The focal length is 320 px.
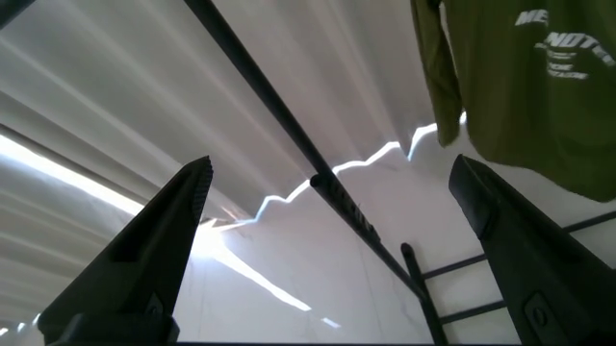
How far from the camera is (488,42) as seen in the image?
16.61 inches

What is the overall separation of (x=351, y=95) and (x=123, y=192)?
1054mm

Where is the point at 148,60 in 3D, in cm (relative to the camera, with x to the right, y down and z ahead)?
(-47.9, -34.8, 94.6)

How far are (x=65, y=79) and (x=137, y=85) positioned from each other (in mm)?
198

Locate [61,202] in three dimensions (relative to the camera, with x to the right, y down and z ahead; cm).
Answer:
(-101.4, 11.7, 128.2)

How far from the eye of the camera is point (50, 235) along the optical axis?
1.402 metres

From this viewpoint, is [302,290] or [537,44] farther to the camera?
[302,290]

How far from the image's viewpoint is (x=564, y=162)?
475 mm

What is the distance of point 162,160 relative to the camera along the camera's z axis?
1233 millimetres

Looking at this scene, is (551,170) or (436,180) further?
(436,180)

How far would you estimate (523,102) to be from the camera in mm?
452

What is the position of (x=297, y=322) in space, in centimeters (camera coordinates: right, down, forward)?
(-2.9, 55.2, 115.7)

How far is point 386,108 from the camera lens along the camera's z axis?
1175 mm

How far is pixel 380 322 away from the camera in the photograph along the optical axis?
3.342 feet

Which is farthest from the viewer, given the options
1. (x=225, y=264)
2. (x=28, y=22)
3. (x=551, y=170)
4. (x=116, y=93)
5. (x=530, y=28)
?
(x=225, y=264)

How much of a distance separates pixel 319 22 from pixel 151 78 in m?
0.556

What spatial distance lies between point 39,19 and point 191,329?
1.248m

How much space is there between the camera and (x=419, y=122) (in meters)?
1.317

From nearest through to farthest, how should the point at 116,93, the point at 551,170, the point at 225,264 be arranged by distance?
the point at 551,170
the point at 116,93
the point at 225,264

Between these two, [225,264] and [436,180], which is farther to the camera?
[225,264]

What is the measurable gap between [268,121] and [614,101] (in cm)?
94.3

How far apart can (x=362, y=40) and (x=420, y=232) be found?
2.256 feet

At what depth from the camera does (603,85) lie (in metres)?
0.361
